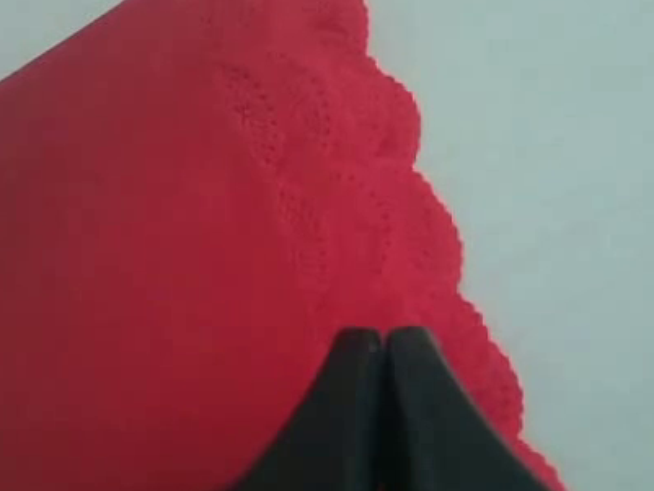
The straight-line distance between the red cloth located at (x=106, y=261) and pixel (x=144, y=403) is 4cm.
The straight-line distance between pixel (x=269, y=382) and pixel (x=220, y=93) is 8cm.
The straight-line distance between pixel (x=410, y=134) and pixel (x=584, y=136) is 4cm.
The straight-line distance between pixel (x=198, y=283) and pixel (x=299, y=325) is 3cm.
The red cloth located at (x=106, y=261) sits 22cm from the camera.
